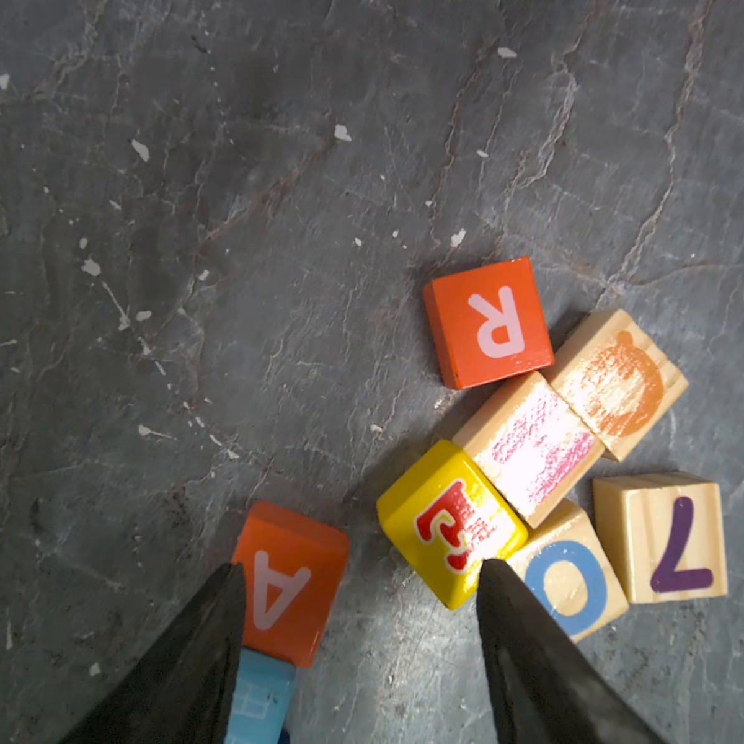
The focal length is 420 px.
Q1. As a shutter curtain closes across the frame starting from the right, which is hidden last, the blue block at pixel (262,699) or the pink-scribbled block at pixel (532,447)?
A1. the blue block

Q2. With respect to the pink-scribbled block at pixel (532,447), does a rightward slide of the gripper in the camera image move it toward it or away from it?
A2. toward it

Q3. If the robot collected items in top-down order as shown in the photo, which of the pink-scribbled block at pixel (532,447) or the blue block at pixel (262,699) would be collected later?
A3. the blue block

Q4. Scanning the photo from top to bottom, which of the pink-scribbled block at pixel (532,447) or the blue block at pixel (262,699) would you reach first?
A4. the pink-scribbled block

